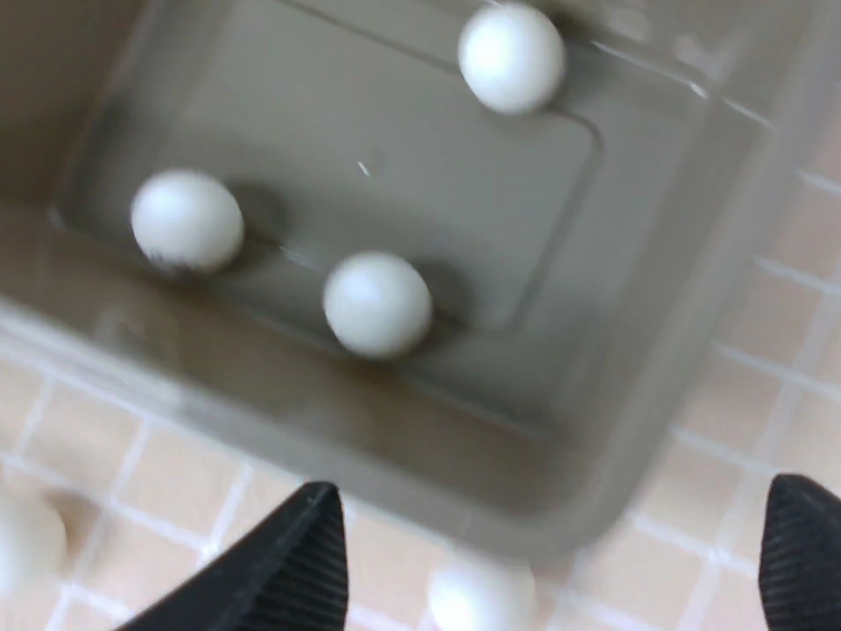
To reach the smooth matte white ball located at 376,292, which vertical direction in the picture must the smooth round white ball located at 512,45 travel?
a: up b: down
b
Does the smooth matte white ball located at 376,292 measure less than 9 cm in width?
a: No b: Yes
b
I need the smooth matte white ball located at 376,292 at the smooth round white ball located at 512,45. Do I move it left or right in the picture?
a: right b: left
a
